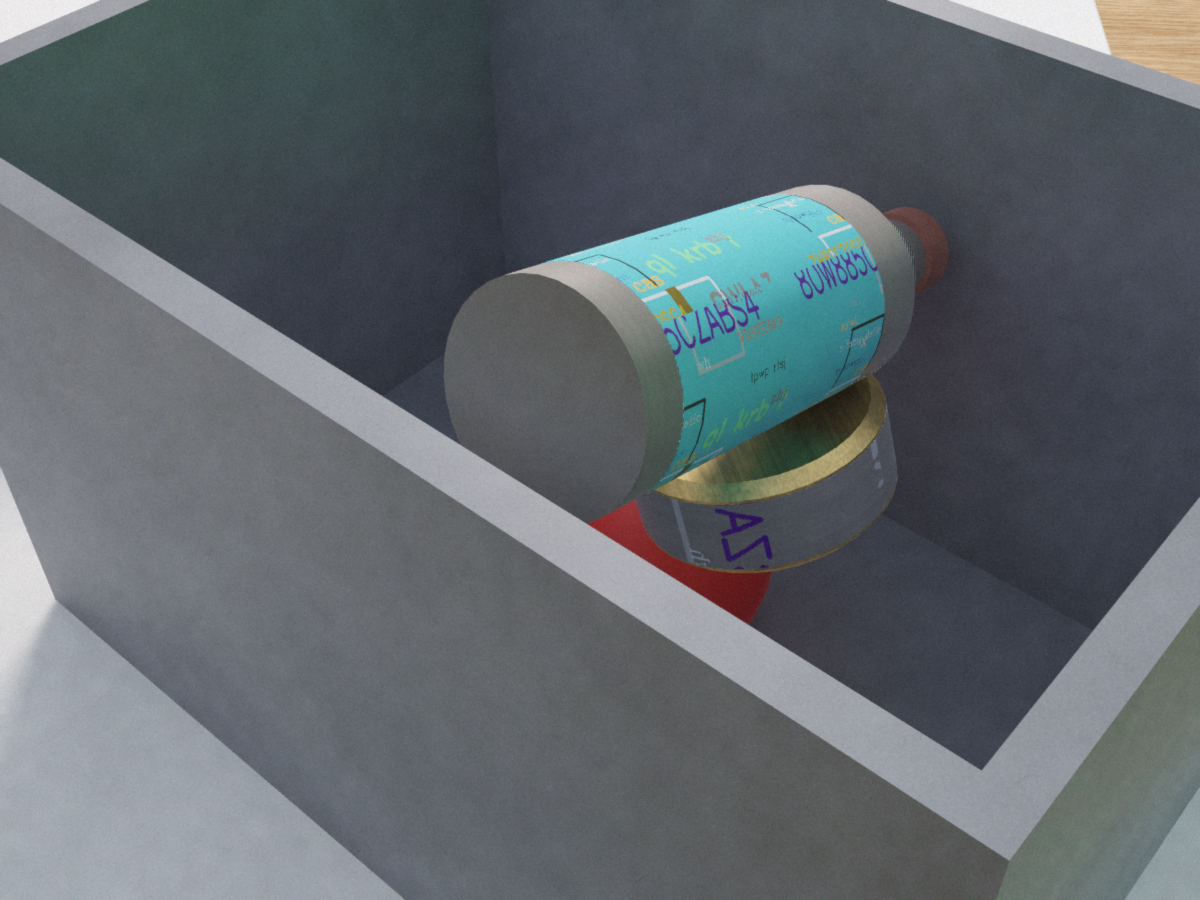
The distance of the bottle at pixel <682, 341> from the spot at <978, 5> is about 67.5cm.
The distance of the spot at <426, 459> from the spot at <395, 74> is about 30.2cm.
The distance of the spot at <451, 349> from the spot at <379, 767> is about 13.6cm.
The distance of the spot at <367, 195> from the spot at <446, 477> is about 30.8cm.
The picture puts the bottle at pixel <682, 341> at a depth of 34.6cm.
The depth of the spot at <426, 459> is 31.5cm.
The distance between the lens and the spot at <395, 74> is 57.3cm.
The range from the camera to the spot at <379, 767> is 42.8cm.
